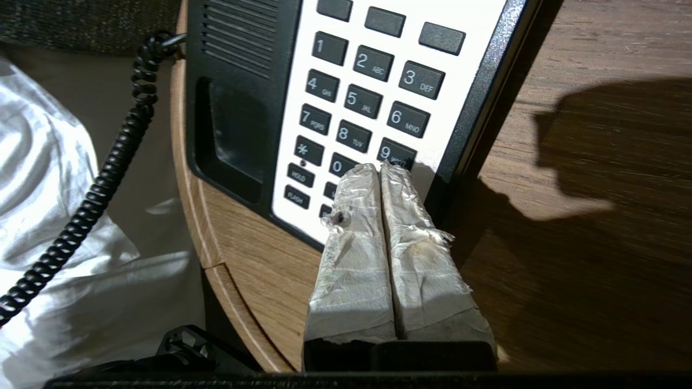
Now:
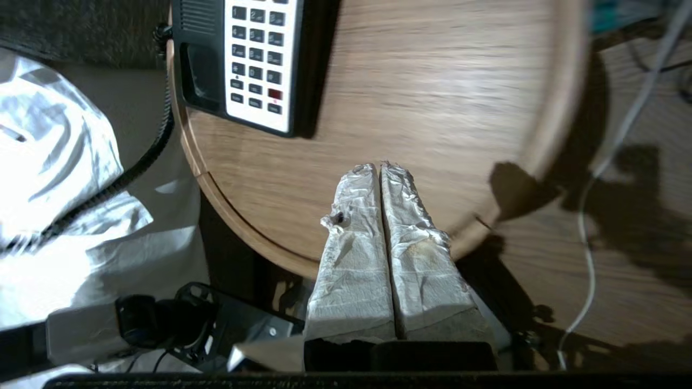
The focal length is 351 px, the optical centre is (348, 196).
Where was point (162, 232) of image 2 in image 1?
[151, 258]
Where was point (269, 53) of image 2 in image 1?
[385, 142]
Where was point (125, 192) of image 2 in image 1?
[107, 219]
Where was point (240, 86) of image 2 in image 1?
[306, 181]
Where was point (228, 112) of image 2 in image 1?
[275, 213]
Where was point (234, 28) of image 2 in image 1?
[314, 76]
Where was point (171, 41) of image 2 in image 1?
[179, 63]
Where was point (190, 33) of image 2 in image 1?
[218, 64]
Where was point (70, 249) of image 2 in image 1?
hidden
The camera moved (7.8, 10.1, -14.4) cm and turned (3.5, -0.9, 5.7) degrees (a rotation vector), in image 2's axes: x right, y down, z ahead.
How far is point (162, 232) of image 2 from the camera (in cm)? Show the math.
Match in image 1: (151, 258)
Lens distortion: small
Without the rotation = (151, 258) rotated by (-3.5, 0.9, -5.7) degrees = (164, 299)
Parallax in y = 299 - 232 = 67 px
Pixels from centre = 299 - 196 = 103 px
Depth = (focal length * move down - pixels from centre * move ahead) / parallax = (351 * 10.1 - 103 * (-14.4)) / 67 = (3545.1 - (-1483.2)) / 67 = 5028.3 / 67 = 75.0 cm
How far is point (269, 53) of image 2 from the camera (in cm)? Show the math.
Match in image 1: (385, 142)
Lens distortion: small
Without the rotation = (385, 142) rotated by (-3.5, 0.9, -5.7) degrees = (386, 160)
Parallax in x = 386 - 269 = 117 px
Pixels from centre = 386 - 348 = 38 px
Depth = (focal length * move right - pixels from centre * move ahead) / parallax = (351 * 7.8 - 38 * (-14.4)) / 117 = (2737.8 - (-547.2)) / 117 = 3285 / 117 = 28.1 cm
